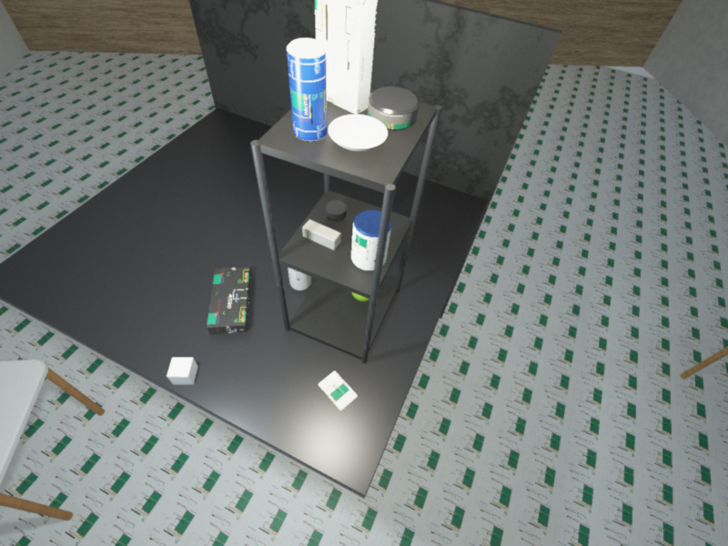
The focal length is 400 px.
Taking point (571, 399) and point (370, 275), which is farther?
point (571, 399)

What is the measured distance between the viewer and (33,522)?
1.44 meters

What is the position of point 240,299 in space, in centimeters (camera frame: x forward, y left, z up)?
(107.4, 33.3, -7.2)

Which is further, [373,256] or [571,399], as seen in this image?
[571,399]

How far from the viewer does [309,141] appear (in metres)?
0.62

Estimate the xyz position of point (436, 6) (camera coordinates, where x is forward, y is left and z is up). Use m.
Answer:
(1.077, -0.196, 0.721)

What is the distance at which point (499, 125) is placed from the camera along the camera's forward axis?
123.2cm

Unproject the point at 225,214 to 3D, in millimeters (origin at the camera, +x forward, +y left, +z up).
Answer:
(1317, 460, 194)

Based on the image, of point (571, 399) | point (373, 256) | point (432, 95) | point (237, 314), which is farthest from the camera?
point (571, 399)

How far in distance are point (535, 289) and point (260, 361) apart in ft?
5.75

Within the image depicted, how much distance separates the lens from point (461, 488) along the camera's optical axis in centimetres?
160.2

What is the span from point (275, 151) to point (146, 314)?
2.313ft

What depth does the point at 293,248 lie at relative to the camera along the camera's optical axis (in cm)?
85.8

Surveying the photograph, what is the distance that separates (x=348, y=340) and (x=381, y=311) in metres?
0.13

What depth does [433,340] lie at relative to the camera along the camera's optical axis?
6.579ft

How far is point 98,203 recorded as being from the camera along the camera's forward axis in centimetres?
131.0

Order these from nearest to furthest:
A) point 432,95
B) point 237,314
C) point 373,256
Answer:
point 373,256 → point 237,314 → point 432,95

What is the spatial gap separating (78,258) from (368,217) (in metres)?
0.94

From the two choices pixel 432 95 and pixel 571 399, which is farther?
pixel 571 399

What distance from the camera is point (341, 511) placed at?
5.001 feet

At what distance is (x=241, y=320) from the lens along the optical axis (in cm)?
103.5

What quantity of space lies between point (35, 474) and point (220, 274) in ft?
4.04

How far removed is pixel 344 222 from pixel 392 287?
1.042 ft
